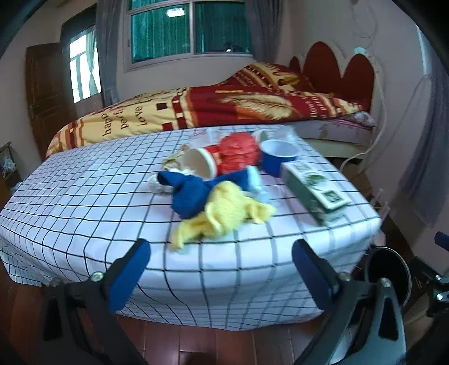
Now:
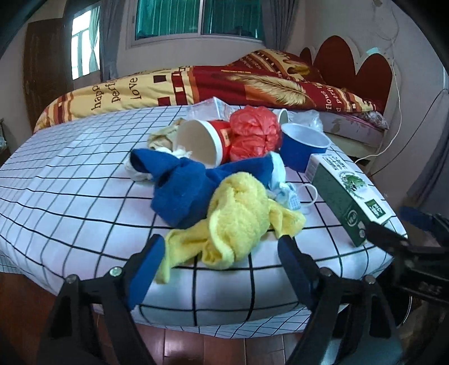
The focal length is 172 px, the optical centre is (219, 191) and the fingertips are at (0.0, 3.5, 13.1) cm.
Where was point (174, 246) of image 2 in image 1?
[185, 227]
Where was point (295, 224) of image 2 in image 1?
[265, 212]
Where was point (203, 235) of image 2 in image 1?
[202, 219]
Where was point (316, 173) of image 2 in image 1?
[288, 177]
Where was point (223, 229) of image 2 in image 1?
[214, 212]
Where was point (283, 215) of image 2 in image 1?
[256, 206]
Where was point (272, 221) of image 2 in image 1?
[248, 211]
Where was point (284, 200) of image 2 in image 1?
[257, 197]
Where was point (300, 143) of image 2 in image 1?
[273, 155]
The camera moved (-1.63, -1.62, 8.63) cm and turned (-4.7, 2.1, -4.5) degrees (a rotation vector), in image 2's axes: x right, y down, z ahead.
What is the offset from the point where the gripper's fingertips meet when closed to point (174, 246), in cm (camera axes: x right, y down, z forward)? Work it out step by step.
Match in image 1: (185, 227)
Lens distortion: small
Without the rotation = (185, 227) rotated by (4.7, -2.1, 4.5) degrees = (177, 210)
Parallax in y = 210 - 246 = -36 px
Pixels from centre = 210 - 191 = 19 px
Depth = (focal length * move down - pixels from centre * move ahead) / parallax = (172 * (-1.62) - 19 * 8.63) / (-36) = (-278.64 - 163.97) / (-36) = -442.61 / (-36) = 12.3 cm
Right of the camera ~ -3.4 cm
Down from the camera ~ 4.1 cm
From the fingertips = (right, down, depth) - fingertips = (-3.4, 4.1, 12.3) - (0.0, 3.5, 13.1) = (-3.4, 0.6, -0.8) cm
Between the fingers? maybe
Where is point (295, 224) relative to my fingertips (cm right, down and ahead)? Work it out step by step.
Match in image 1: (265, 212)
Lens distortion: too large to triangulate
Depth by eye ~ 14.8 cm
Right of the camera ~ 7.2 cm
Down from the camera ~ 3.1 cm
From the fingertips = (right, down, depth) - fingertips = (7.2, 3.1, 14.8) - (0.0, 3.5, 13.1) = (7.2, -0.4, 1.7) cm
Between the fingers? no
